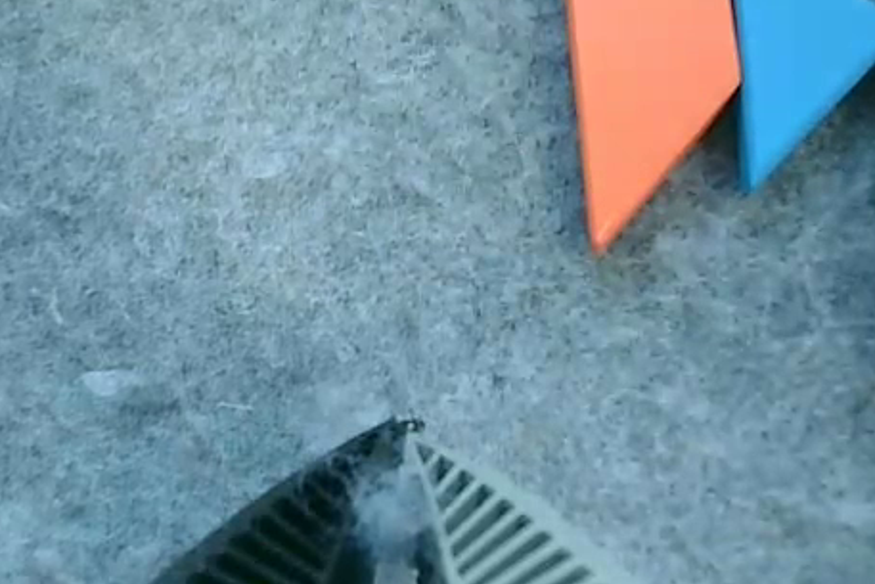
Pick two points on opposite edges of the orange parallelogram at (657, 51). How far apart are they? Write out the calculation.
True span: about 2.5 cm
Edge pixels: (571, 60), (737, 43)
Span in the image = sqrt((737 - 571)^2 + (60 - 43)^2) = 167 px
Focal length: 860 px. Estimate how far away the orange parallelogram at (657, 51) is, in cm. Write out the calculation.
Depth = focal length * true span / span in the image = 860 * 2.5 / 167 = 12.9 cm
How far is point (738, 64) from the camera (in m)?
0.132
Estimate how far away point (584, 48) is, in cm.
13.7
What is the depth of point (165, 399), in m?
0.149
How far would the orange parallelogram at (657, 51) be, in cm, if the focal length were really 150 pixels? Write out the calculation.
Depth = focal length * true span / span in the image = 150 * 2.5 / 167 = 2.2 cm
